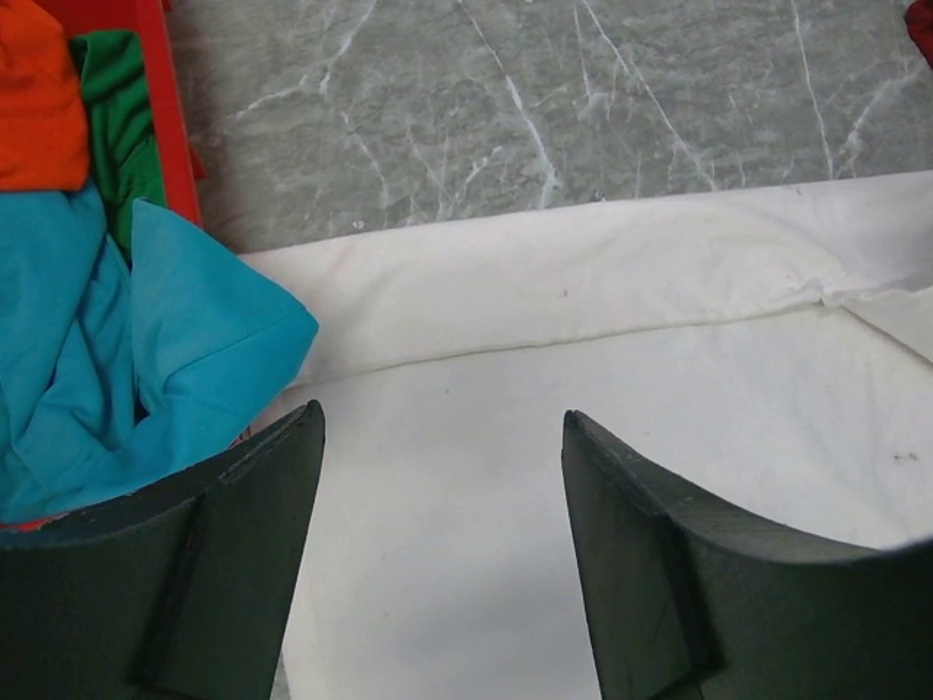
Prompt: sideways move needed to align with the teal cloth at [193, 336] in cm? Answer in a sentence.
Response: I'd say 11.8 centimeters left.

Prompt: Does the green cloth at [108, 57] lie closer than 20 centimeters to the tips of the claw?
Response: No

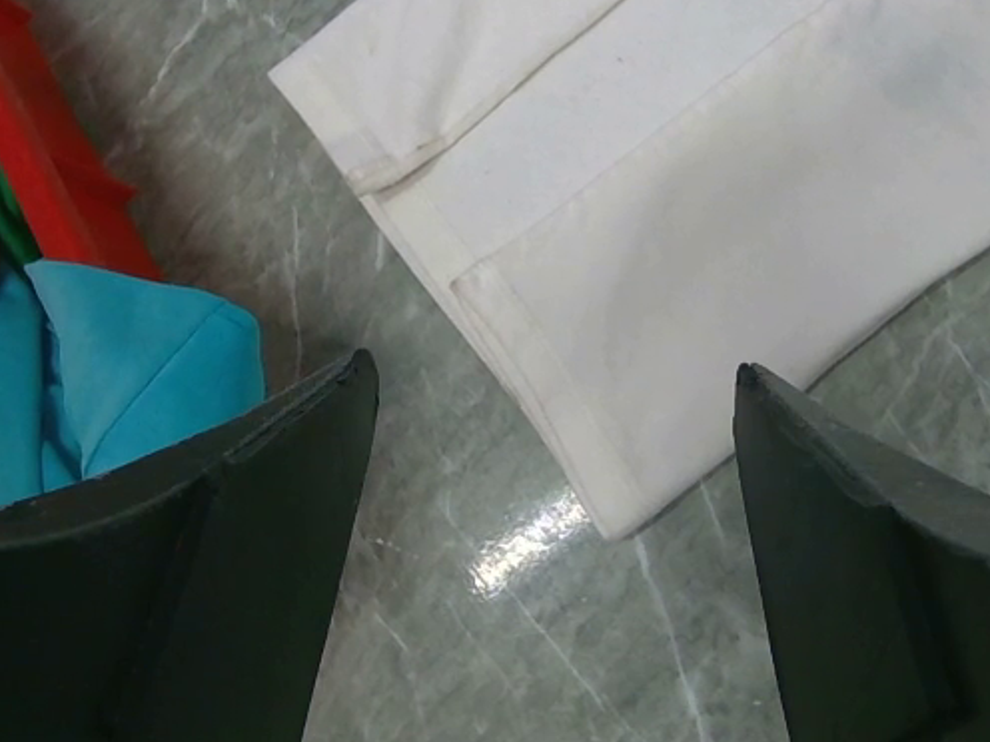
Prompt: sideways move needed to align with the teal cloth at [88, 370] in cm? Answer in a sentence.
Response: I'd say 15.9 centimeters left.

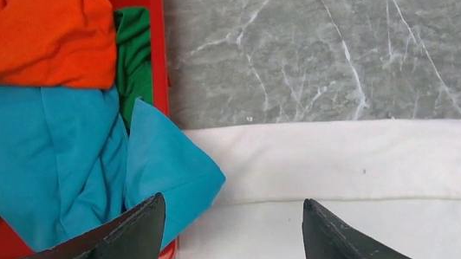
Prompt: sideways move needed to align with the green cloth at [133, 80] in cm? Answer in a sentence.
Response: I'd say 13.4 centimeters left.

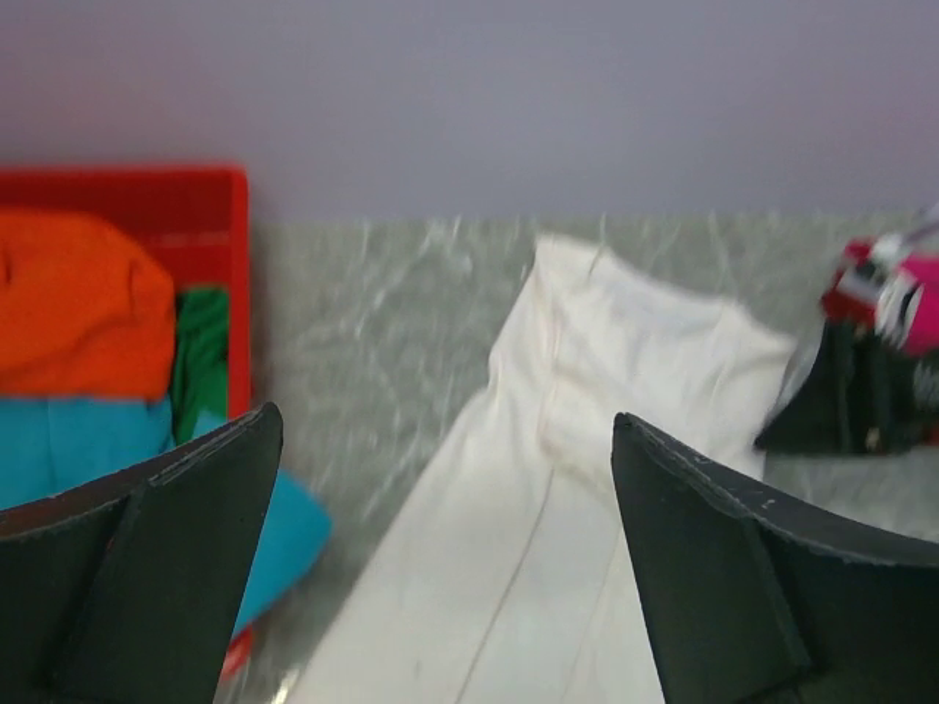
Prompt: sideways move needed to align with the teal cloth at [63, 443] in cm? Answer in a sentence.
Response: I'd say 26.8 centimeters left.

